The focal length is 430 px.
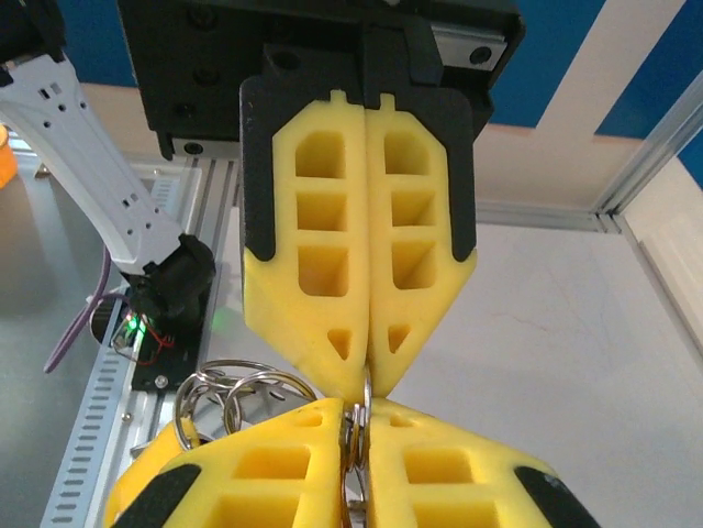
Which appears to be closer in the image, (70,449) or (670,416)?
(70,449)

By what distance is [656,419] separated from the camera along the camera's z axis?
1.884ft

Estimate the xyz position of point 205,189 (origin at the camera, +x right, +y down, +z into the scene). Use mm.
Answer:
(-235, -121, 706)

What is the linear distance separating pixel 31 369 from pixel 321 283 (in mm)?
557

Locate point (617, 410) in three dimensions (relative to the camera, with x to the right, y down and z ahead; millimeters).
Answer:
(360, 197, 574)

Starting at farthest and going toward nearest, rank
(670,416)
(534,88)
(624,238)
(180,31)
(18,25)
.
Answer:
(624,238) → (534,88) → (670,416) → (18,25) → (180,31)

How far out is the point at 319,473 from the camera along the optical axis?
0.205 ft

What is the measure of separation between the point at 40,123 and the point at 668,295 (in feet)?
2.91

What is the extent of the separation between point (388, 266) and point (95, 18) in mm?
663

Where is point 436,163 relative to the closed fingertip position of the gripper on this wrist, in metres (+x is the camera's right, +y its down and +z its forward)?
(0.018, -0.056, 0.002)

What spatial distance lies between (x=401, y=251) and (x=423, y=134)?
2.6 centimetres

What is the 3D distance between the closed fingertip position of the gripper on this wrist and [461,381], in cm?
51.2

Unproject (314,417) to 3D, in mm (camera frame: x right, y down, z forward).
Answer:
(-7, 29, 81)

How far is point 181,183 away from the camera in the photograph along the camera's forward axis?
0.71 meters

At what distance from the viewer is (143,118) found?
0.68m

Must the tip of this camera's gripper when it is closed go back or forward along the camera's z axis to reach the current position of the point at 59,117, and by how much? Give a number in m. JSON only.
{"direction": "forward", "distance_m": 0.253}

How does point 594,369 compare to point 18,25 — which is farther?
point 594,369

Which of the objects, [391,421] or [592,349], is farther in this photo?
[592,349]

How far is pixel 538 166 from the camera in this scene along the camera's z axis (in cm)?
79.1

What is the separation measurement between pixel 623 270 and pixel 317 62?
2.620 ft

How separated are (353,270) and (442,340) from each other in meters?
0.54

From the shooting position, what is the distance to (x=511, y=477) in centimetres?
6.1

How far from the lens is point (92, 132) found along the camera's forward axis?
37.1cm

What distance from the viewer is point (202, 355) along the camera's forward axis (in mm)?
538

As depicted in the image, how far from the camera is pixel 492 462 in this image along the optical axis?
6.5 centimetres

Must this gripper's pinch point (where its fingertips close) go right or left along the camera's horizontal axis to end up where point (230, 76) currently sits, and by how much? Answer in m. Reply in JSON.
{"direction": "left", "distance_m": 0.031}

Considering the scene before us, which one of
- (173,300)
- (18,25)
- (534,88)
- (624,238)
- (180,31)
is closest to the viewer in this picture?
(180,31)
